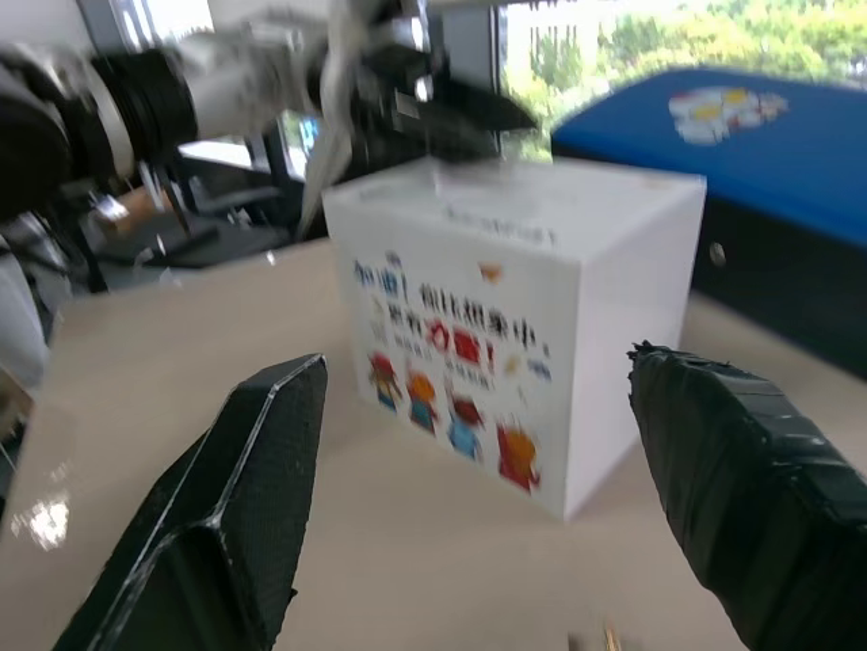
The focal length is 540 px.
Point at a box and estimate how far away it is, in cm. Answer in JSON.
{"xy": [504, 284], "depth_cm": 23.2}
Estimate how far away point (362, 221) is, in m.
0.287
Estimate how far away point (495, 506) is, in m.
0.283
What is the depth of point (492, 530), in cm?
27.1
